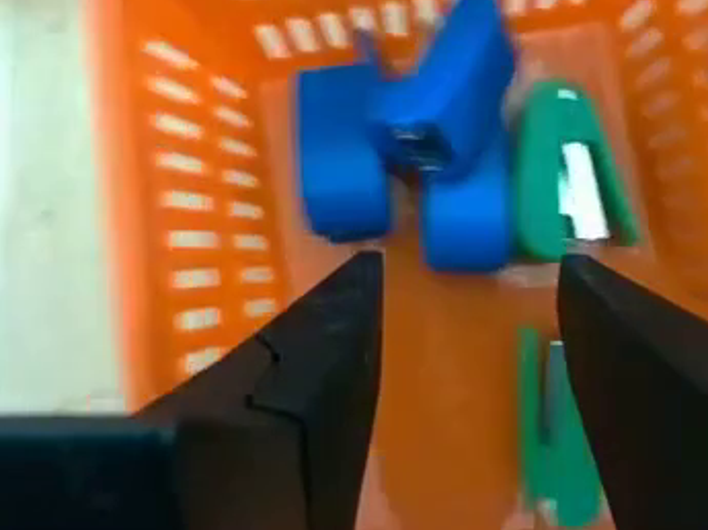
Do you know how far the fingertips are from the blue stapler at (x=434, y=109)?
The Euclidean distance from the gripper fingertips to the blue stapler at (x=434, y=109) is 3.4 centimeters.
